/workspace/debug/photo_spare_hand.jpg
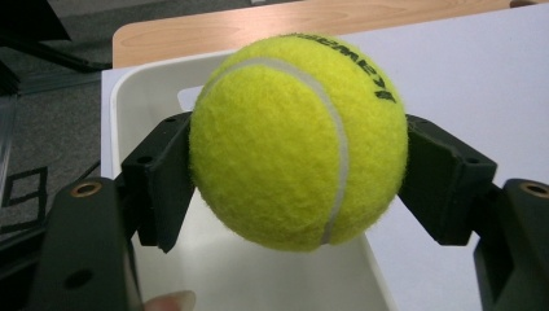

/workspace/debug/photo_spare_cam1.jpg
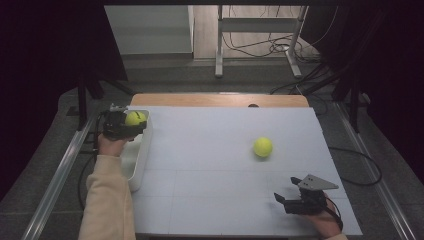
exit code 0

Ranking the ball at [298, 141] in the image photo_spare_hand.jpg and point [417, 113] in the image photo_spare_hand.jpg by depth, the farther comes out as point [417, 113] in the image photo_spare_hand.jpg.
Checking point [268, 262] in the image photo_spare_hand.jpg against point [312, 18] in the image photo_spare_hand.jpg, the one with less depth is point [268, 262] in the image photo_spare_hand.jpg.
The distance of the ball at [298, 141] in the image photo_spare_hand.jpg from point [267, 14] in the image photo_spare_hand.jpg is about 34.6 cm.
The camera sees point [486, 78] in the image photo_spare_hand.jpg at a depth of 29.5 cm.
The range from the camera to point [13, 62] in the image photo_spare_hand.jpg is 117.8 cm.
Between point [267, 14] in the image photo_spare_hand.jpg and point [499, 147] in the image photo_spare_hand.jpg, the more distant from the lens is point [267, 14] in the image photo_spare_hand.jpg.
